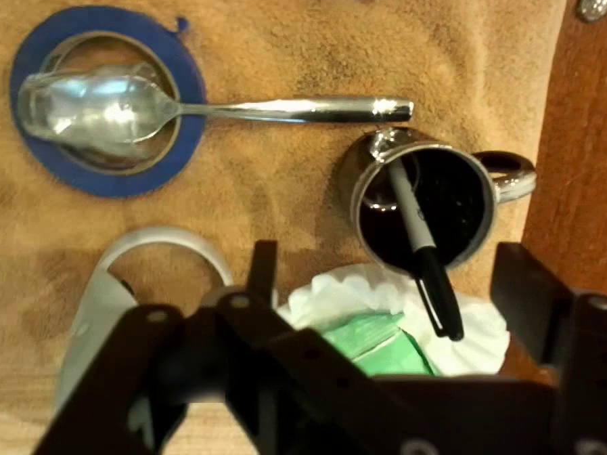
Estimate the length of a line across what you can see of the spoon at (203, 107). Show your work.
Actual size ≈ 22.2 cm
Edge pixels: (20, 115), (409, 100)
Size in pixels = sqrt((409 - 20)^2 + (115 - 100)^2) = 389 px
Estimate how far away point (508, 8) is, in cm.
30.2
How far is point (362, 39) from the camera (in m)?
0.30
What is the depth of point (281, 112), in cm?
29.1
